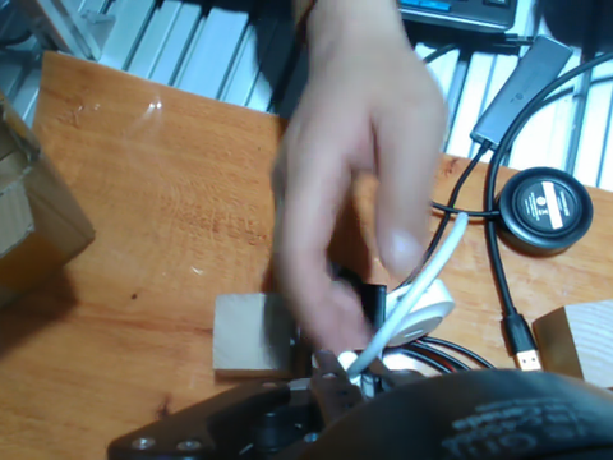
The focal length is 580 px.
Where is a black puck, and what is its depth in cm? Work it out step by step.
Pixel: (543, 202)
Edge pixels: (499, 211), (591, 211)
Apparent size = 591 − 499 = 92 px
Actual size ≈ 5.9 cm
Distance from the camera = focal length × actual size / apparent size = 580 × 5.9 / 92 = 37.2 cm
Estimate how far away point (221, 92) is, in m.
0.487
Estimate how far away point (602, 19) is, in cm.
46.3
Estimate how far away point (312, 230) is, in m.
0.266
